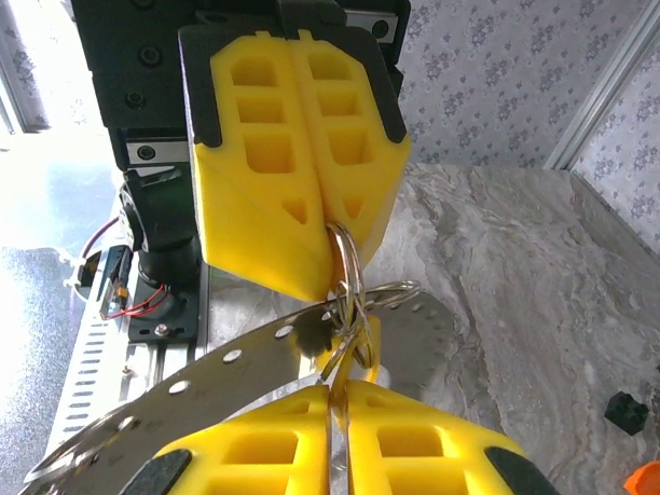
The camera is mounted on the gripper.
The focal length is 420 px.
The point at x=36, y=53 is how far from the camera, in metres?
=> That's 0.596 m.
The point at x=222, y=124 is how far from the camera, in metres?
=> That's 0.090 m.
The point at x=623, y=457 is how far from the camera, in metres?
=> That's 0.437 m.
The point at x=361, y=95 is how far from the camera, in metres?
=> That's 0.104 m.
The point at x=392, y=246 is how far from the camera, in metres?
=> That's 0.610 m.
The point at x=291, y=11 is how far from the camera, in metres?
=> That's 0.112 m.
